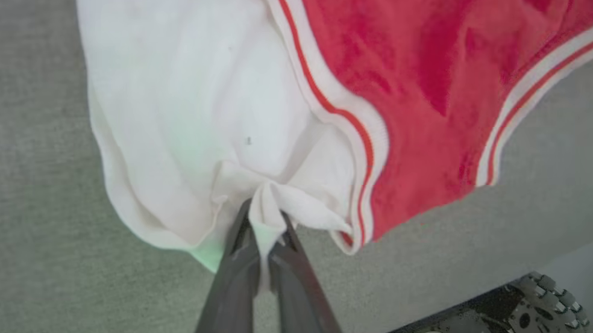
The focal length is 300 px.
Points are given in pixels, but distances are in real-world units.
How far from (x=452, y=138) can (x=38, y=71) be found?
0.22 metres

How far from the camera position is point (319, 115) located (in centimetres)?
15.3

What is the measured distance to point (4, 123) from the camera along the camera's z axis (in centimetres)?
11.2

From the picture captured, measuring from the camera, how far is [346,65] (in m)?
0.16

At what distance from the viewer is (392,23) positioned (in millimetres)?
166

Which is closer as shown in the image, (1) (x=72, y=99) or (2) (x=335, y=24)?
(1) (x=72, y=99)

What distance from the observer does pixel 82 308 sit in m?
0.14

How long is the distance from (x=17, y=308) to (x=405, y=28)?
244 mm

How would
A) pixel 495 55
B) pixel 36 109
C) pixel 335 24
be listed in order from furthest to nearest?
pixel 495 55
pixel 335 24
pixel 36 109

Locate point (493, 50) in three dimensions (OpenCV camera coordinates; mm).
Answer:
(123, -72, 193)

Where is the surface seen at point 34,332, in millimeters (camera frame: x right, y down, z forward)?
(-127, 82, 128)

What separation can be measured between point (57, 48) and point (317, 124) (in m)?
0.12

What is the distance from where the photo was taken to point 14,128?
0.11 metres

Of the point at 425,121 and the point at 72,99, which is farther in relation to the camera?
the point at 425,121

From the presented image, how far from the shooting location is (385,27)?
0.538ft

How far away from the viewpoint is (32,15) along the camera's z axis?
0.377 ft

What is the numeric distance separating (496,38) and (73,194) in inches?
9.91

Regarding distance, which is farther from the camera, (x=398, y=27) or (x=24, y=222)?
(x=398, y=27)

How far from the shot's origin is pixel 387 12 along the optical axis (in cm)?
16.3

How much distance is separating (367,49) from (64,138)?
154 millimetres

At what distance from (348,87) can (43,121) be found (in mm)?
145

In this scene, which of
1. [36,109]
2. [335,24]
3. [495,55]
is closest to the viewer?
[36,109]

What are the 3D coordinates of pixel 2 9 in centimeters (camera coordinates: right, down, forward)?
(-13.0, -7.0, 11.2)
